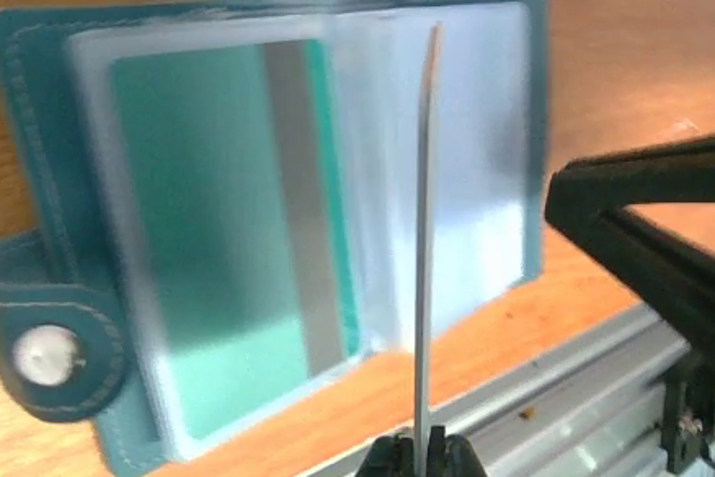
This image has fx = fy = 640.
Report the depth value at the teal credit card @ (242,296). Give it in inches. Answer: 5.9 inches
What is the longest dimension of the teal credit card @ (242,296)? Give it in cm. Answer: 8.8 centimetres
